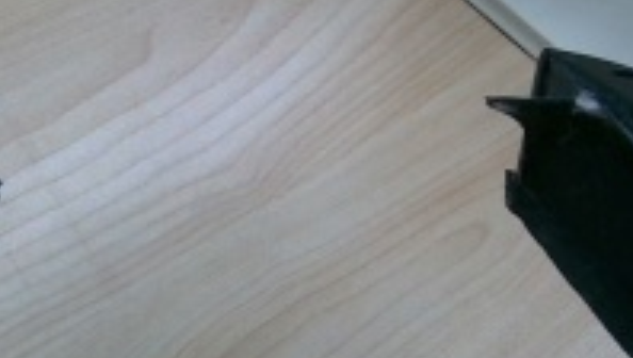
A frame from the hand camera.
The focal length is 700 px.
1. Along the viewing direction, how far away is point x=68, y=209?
21.8cm
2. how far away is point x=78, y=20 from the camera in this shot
25.4cm
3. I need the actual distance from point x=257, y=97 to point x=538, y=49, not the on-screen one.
11.8cm
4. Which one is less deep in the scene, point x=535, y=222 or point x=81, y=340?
point x=535, y=222
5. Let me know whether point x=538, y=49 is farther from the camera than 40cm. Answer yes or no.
no
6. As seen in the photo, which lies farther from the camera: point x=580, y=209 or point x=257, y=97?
point x=257, y=97
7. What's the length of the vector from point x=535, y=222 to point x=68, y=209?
15.7cm
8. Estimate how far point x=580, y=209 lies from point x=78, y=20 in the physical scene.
21.1cm
